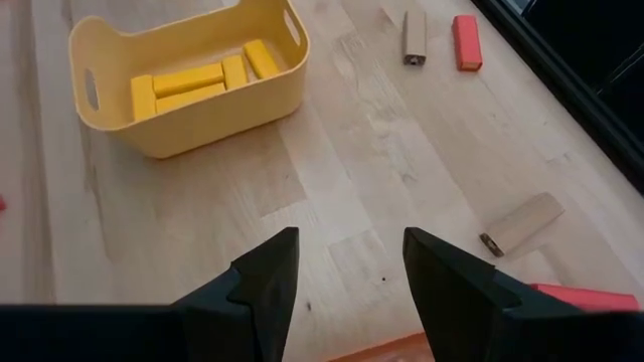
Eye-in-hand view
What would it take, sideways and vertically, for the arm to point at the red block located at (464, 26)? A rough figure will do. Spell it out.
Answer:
One hundred fifty-four millimetres to the right, ninety-four millimetres up
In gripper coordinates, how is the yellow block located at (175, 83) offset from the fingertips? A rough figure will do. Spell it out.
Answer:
One hundred sixty-nine millimetres to the left, thirty-three millimetres up, two hundred sixty-four millimetres forward
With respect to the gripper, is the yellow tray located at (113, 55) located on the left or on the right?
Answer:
Left
